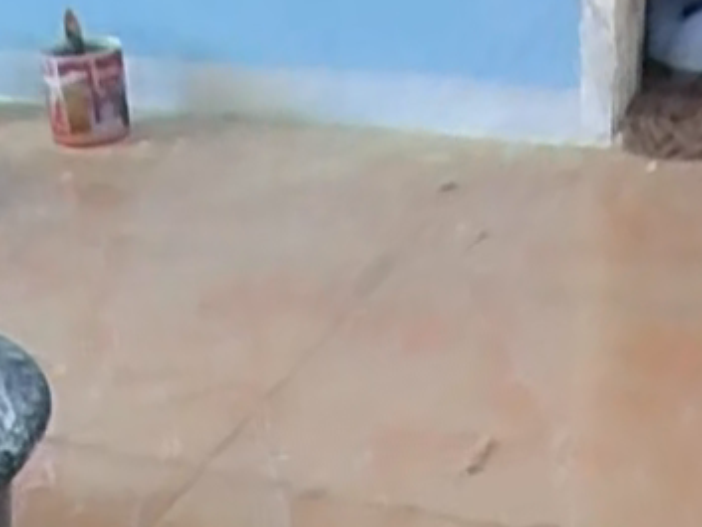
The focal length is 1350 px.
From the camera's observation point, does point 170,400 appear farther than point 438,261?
No

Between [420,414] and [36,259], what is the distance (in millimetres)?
477

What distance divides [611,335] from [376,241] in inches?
11.48

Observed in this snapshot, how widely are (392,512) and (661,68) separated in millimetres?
983

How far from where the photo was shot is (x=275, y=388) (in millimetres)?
1108

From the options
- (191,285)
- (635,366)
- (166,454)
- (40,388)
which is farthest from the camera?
(191,285)

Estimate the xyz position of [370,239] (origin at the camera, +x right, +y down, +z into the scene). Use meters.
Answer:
(0.021, -0.025, 1.403)

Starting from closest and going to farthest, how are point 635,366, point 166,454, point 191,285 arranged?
point 166,454, point 635,366, point 191,285

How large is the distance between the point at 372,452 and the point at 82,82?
897 millimetres

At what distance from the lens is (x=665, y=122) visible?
167.5 cm

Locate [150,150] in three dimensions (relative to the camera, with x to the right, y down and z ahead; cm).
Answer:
(-25.3, -14.3, 170.2)

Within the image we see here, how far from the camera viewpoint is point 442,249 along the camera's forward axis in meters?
1.394

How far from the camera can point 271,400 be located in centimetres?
108.9

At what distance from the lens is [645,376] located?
1159mm

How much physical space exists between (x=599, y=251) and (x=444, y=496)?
48.7cm

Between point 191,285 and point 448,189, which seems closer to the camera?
point 191,285

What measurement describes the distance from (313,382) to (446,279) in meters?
0.276

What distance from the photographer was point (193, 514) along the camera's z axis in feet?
3.122

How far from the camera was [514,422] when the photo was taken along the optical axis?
41.89 inches

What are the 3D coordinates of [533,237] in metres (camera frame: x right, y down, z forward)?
(0.191, -0.027, 1.422)

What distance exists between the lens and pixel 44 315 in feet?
4.074

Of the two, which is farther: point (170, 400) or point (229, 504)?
point (170, 400)

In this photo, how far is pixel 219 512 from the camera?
955 millimetres
